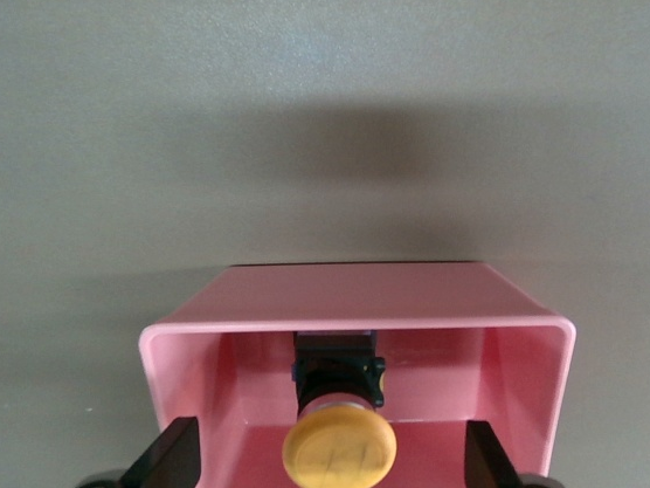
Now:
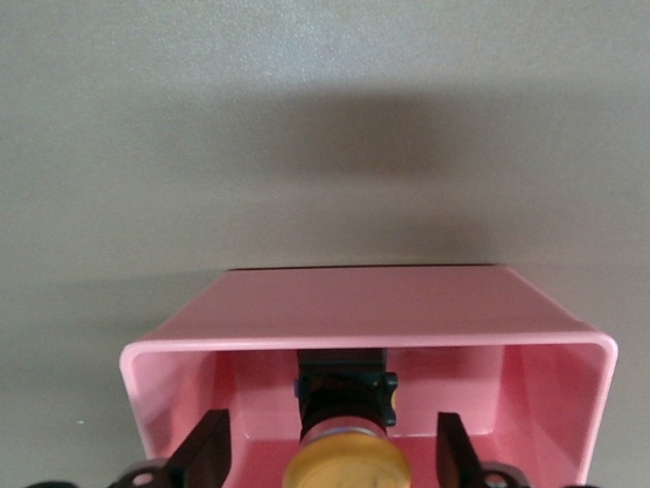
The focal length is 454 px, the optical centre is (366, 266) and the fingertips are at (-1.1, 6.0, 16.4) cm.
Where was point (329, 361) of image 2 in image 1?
[323, 347]
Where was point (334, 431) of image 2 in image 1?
[328, 405]
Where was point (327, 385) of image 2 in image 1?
[322, 367]
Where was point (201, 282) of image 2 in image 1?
[205, 277]
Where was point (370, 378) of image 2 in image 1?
[360, 362]
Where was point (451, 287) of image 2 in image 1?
[434, 280]
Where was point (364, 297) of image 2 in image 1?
[356, 288]
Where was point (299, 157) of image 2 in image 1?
[297, 163]
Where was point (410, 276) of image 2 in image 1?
[398, 271]
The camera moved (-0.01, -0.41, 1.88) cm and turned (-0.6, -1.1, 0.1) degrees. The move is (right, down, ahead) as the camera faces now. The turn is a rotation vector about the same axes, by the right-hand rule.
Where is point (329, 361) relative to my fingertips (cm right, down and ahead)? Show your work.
Same point in image 1: (323, 347)
Lens distortion: small
Corrected for the turn = (323, 347) rotated by (0.6, 1.1, -0.1) degrees = (332, 342)
Parallax in y = 342 - 361 = -19 px
Pixels from centre = 342 - 266 = 76 px
Depth = (focal length * move down - pixels from centre * move ahead) / parallax = (454 * (-0.41) - 76 * 1.88) / (-19) = (-186.14 - 142.88) / (-19) = -329.02 / (-19) = 17.3 cm
Right of the camera = (x - centre x) * depth / focal length = (329 - 366) * 17.3 / 454 = -1.4 cm
Down from the camera = (y - centre y) * depth / focal length = (361 - 266) * 17.3 / 454 = 3.6 cm
Offset = (right, down, depth) - fingertips = (-1.4, 3.6, 17.3) - (-1.1, 6.0, 16.4) = (-0.3, -2.4, 0.9) cm
Between the fingers? no
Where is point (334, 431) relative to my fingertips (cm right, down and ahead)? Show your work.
Same point in image 1: (328, 405)
Lens distortion: small
Corrected for the turn = (328, 405) rotated by (0.6, 1.1, -0.1) degrees = (337, 400)
Parallax in y = 400 - 431 = -31 px
Pixels from centre = 400 - 266 = 134 px
Depth = (focal length * move down - pixels from centre * move ahead) / parallax = (454 * (-0.41) - 134 * 1.88) / (-31) = (-186.14 - 251.92) / (-31) = -438.06 / (-31) = 14.1 cm
Right of the camera = (x - centre x) * depth / focal length = (334 - 366) * 14.1 / 454 = -1.0 cm
Down from the camera = (y - centre y) * depth / focal length = (431 - 266) * 14.1 / 454 = 5.1 cm
Offset = (right, down, depth) - fingertips = (-1.0, 5.1, 14.1) - (-1.1, 6.0, 16.4) = (0.1, -0.9, -2.3) cm
Between the fingers? maybe
